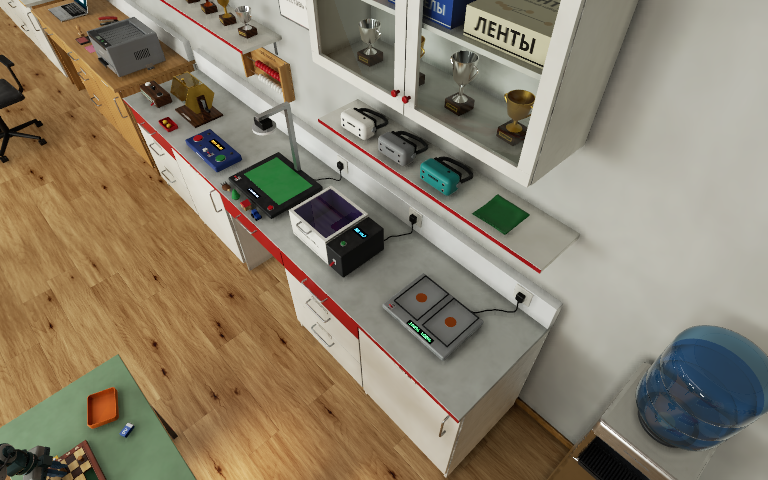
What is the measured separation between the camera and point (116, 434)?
5.784 ft

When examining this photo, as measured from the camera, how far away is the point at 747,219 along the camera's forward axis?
125.1 centimetres

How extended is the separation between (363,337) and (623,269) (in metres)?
1.099

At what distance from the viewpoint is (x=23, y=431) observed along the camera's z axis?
1.771m

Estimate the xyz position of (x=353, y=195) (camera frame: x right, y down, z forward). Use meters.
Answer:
(-0.165, -0.240, 2.593)

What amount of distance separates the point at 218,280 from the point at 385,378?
60.44 inches

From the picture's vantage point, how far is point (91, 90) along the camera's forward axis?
13.548 ft

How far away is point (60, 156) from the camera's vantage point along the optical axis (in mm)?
4107

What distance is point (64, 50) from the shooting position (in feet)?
13.453

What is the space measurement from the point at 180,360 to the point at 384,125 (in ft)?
6.081

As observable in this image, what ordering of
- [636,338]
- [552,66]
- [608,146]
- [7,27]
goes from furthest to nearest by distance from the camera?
1. [7,27]
2. [636,338]
3. [608,146]
4. [552,66]

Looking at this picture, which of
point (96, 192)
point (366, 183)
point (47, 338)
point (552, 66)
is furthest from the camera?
point (96, 192)

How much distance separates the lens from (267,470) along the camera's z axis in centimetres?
241.1

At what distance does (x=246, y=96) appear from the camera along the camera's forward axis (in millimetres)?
3116

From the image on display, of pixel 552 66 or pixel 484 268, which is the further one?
pixel 484 268

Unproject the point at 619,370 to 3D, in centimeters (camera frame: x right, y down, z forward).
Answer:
(93.6, 51.9, 190.9)

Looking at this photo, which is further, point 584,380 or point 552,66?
point 584,380

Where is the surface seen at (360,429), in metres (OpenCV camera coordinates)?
(-0.125, 1.005, 2.547)

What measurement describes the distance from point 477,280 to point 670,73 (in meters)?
1.203

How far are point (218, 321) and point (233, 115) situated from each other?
4.331 ft

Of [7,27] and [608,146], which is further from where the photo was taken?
[7,27]

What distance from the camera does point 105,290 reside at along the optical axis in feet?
10.367

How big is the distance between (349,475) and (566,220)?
1.641 m
